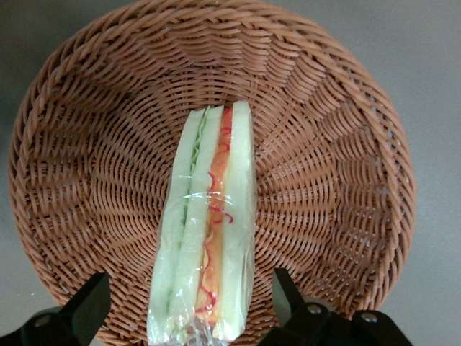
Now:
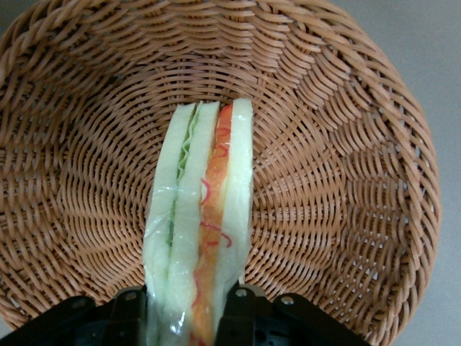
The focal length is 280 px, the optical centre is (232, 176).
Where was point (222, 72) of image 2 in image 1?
[220, 79]
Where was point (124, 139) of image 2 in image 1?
[141, 145]
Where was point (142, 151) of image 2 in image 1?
[158, 153]
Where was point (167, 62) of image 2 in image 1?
[172, 75]
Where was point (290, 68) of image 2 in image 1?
[276, 70]
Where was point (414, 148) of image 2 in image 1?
[386, 130]
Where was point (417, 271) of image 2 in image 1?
[399, 234]
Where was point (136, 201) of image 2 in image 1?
[156, 197]
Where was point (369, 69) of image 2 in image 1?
[339, 67]
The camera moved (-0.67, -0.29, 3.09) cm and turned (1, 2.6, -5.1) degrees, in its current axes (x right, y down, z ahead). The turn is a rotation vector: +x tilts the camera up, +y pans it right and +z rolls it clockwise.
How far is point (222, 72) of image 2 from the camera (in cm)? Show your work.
Match in image 1: (220, 79)
Lens distortion: small
Corrected for the turn = (220, 79) rotated by (-1, -2.6, 5.1) degrees = (216, 83)
Parallax in y = 83 - 72 = 11 px
Pixels from centre = 83 - 176 = -93 px
Depth = (focal length * move down - pixels from centre * move ahead) / parallax = (280 * (-0.29) - (-93) * 3.09) / 11 = (-81.2 - (-287.37)) / 11 = 206.17 / 11 = 18.7 cm
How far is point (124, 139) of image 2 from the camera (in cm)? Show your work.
Match in image 1: (141, 145)
Lens distortion: small
Corrected for the turn = (141, 145) rotated by (-1, -2.6, 5.1) degrees = (130, 141)
Parallax in x = 130 - 124 = 6 px, too small to triangulate
Estimated depth ≈ 20.1 cm
